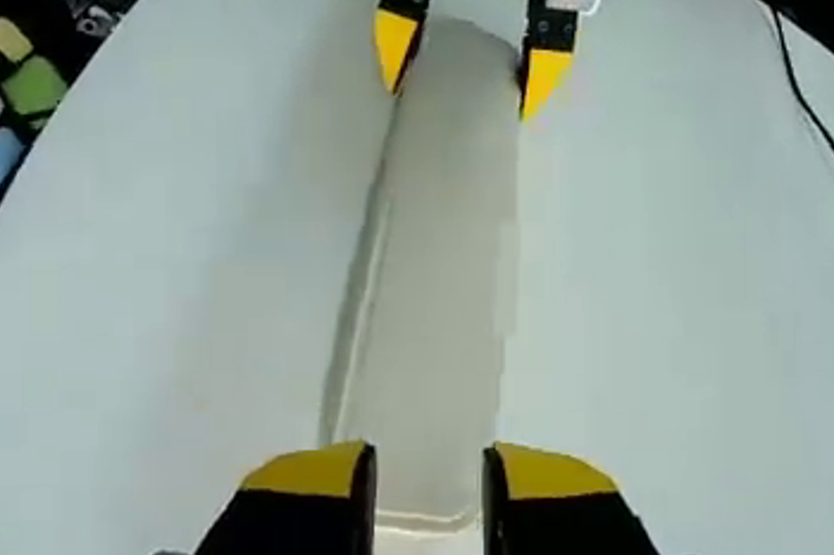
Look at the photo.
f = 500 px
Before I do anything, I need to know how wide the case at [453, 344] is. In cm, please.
5.5
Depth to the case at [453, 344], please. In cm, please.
17.1
